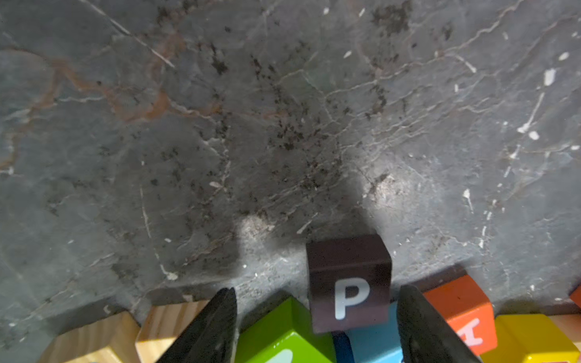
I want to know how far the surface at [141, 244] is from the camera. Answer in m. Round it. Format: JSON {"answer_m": 0.10}
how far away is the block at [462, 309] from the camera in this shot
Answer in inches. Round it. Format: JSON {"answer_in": 4}
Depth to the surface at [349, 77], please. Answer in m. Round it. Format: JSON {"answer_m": 0.08}
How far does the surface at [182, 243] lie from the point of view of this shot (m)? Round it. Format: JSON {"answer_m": 0.10}
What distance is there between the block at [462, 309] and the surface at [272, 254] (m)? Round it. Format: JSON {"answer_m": 0.08}
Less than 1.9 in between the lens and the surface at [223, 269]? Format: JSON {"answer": false}
